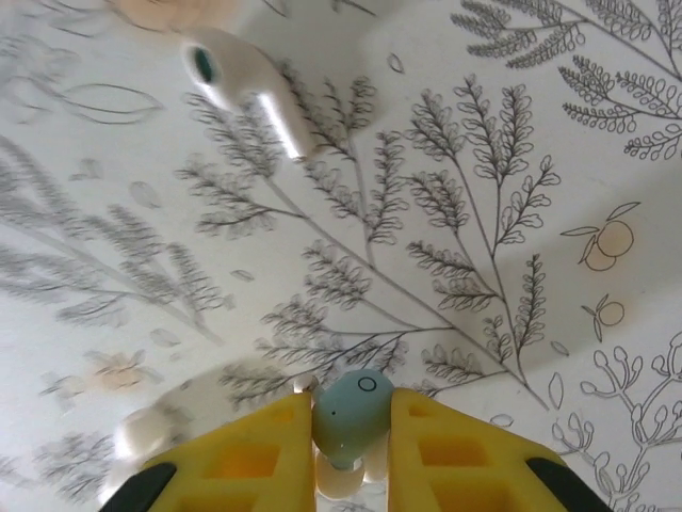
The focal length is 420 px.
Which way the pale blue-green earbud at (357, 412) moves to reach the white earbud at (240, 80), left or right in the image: left.
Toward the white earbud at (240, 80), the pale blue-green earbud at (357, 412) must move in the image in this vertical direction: up.
